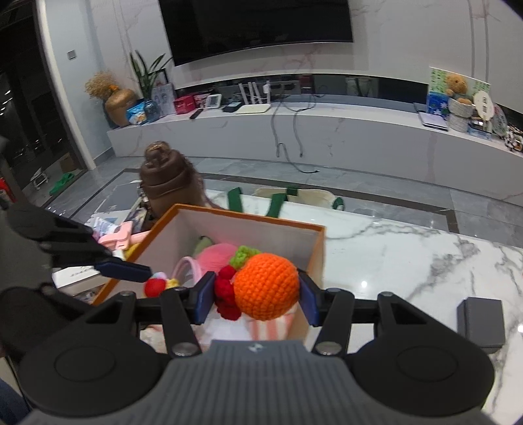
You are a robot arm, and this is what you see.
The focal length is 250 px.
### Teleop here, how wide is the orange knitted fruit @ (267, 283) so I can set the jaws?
3.4 cm

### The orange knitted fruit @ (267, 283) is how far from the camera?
11.9 cm

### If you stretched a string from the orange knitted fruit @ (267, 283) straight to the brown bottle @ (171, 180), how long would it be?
35.7 cm

